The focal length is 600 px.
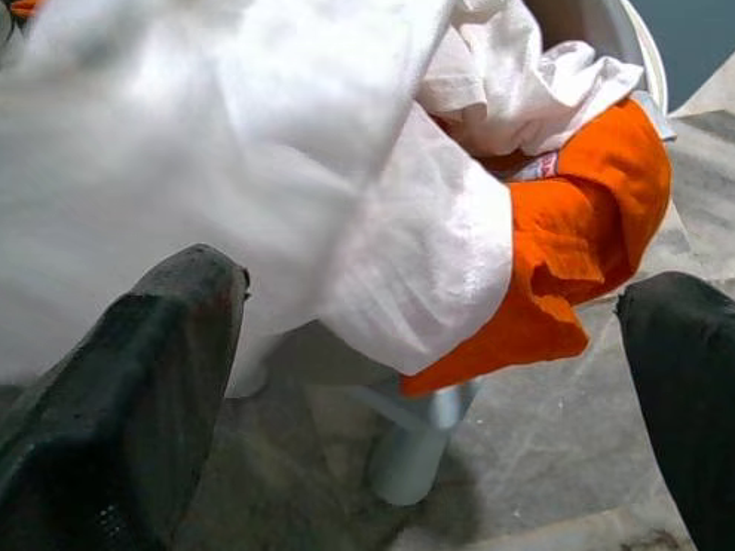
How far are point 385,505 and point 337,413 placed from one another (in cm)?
13.3

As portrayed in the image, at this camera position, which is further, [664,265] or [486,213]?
[664,265]

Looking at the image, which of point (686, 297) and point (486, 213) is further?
point (486, 213)

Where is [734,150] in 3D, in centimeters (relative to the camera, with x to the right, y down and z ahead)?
(70.8, -24.1, 113.9)

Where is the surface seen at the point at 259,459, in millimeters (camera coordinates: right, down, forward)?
(-139, 235, 772)

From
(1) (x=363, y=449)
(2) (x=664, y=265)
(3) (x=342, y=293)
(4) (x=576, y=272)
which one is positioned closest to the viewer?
(3) (x=342, y=293)

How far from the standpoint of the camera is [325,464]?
775mm

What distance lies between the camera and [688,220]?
3.424 feet

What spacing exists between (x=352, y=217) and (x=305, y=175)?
25mm

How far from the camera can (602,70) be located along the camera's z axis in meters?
0.311

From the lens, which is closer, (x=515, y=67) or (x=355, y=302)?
(x=355, y=302)

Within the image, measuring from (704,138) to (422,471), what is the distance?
89.5 cm

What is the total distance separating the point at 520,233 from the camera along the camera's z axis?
26.3 cm

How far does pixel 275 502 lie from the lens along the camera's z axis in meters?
0.749

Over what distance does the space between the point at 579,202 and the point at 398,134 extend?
0.302 feet

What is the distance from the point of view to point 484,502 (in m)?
0.772

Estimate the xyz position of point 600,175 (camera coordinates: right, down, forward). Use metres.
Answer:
(0.109, -0.046, 0.278)

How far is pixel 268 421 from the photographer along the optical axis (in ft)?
2.614

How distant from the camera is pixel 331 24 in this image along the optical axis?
0.817 feet

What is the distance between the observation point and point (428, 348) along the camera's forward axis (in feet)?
0.853

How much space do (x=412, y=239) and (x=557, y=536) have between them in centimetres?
66.2

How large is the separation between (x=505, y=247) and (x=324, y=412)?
0.598 metres

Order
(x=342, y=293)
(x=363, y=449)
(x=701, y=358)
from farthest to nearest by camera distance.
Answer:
(x=363, y=449)
(x=342, y=293)
(x=701, y=358)
